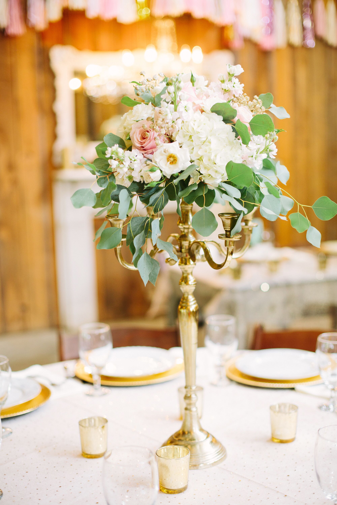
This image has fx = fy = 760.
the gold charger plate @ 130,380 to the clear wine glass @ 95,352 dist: 0.15 m.
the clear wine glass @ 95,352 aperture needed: 0.09 m.
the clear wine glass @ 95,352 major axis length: 0.21 m.
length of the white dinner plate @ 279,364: 0.24 m.
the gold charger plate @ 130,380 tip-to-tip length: 0.31 m.
